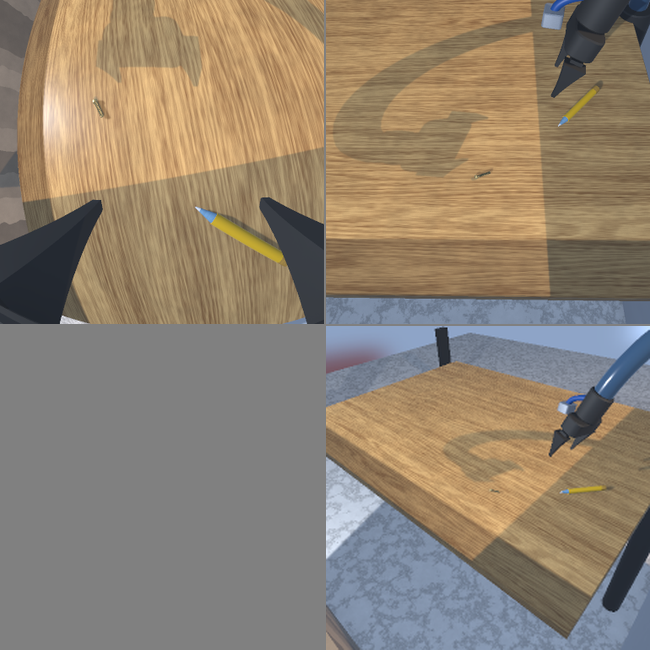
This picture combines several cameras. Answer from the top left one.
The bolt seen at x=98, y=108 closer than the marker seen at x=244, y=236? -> No.
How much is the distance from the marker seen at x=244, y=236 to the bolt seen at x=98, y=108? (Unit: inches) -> 10.0 inches.
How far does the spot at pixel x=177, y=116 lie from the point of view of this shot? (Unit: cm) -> 23.9 centimeters.
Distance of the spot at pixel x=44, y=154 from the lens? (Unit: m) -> 0.304 meters.
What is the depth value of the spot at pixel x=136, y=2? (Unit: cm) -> 27.0 centimeters.
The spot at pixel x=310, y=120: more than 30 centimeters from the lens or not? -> No.
